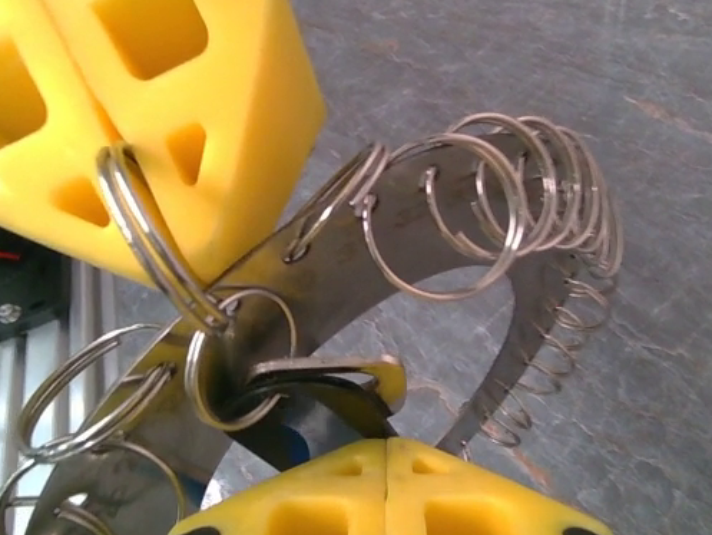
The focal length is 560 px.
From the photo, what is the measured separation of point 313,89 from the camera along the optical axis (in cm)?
8.2

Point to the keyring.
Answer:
(368, 225)

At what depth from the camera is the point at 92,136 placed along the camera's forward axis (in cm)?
6.3

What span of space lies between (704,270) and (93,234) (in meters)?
0.317

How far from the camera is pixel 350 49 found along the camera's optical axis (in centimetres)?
52.0

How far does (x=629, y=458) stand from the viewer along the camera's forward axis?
0.246 m

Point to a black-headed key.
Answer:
[351, 405]

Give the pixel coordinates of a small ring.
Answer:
[234, 376]

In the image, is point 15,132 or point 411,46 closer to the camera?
point 15,132

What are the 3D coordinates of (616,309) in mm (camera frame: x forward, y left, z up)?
(292, -140, -22)

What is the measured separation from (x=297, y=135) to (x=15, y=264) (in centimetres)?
41.9

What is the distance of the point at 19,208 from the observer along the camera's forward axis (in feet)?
0.208

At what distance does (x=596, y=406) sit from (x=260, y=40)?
255 millimetres

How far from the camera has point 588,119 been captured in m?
0.386

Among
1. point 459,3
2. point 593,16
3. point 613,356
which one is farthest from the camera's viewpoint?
point 459,3

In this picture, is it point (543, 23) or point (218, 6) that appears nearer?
point (218, 6)

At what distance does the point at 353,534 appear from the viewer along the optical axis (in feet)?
0.211

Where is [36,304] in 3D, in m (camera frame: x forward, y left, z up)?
(0.393, 0.217, -0.025)

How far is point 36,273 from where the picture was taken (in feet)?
1.342

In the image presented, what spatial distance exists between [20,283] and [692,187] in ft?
1.486
